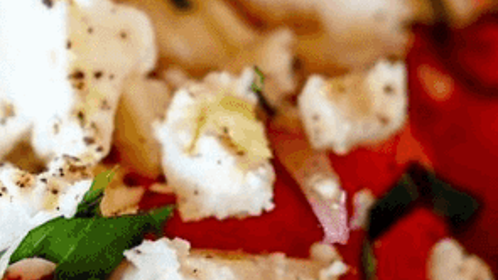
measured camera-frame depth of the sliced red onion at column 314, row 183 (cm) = 21.7
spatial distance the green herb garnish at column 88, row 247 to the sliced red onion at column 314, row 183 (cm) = 2.7
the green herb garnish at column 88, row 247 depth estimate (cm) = 20.0
